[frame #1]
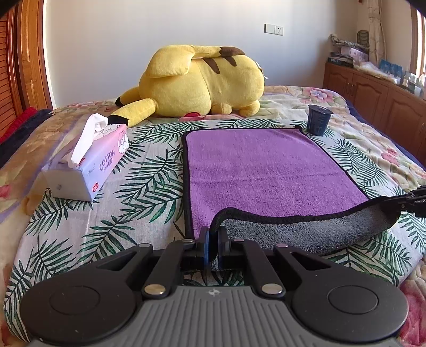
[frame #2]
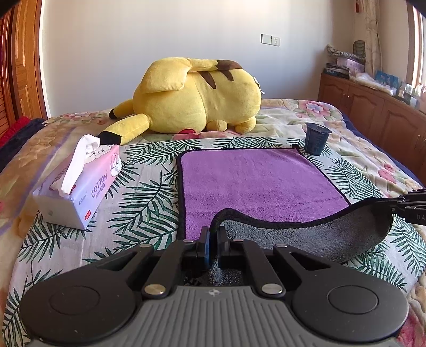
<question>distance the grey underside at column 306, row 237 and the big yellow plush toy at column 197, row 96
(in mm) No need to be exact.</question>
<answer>443 millimeters</answer>
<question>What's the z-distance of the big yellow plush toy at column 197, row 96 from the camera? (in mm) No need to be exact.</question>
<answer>491 millimeters</answer>
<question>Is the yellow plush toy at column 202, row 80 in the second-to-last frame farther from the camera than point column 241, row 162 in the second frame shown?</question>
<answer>Yes</answer>
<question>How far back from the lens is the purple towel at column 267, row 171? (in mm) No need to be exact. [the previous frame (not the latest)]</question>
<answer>291 millimeters</answer>
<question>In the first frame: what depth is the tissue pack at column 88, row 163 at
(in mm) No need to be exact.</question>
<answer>215 millimeters</answer>
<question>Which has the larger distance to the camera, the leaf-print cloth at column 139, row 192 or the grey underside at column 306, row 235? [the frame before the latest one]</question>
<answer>The leaf-print cloth</answer>
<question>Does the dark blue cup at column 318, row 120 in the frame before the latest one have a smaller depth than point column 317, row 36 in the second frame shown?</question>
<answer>Yes</answer>
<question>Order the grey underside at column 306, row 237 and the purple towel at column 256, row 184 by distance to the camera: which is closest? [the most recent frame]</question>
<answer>The grey underside</answer>
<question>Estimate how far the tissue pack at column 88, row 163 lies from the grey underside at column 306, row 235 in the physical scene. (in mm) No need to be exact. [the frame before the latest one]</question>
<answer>267 millimeters</answer>
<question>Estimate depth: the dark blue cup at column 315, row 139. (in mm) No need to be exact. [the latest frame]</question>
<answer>411 millimeters</answer>
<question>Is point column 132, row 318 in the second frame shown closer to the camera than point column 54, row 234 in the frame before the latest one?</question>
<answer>Yes</answer>
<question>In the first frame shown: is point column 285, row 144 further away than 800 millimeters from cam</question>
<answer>No</answer>
